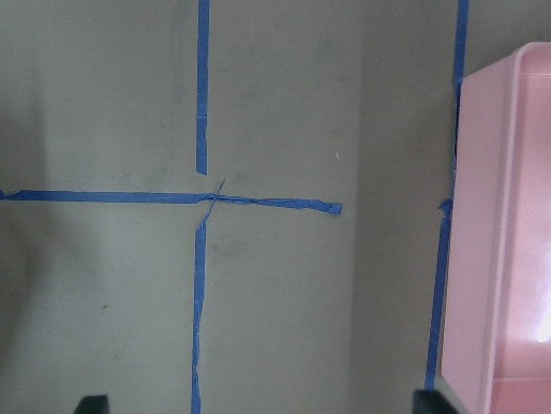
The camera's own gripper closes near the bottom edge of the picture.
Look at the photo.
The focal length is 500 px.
**Left or right of the claw is the pink bin near <510, 139>?
[1] left
[2] right**
2

**Find the depth of the pink bin near <510, 139>.
[1] 20 cm
[2] 37 cm
[3] 134 cm
[4] 70 cm**
2

**As the gripper's camera sees it, which way, up or down, to aim at the pink bin near <510, 139>?
[1] down
[2] up**
2

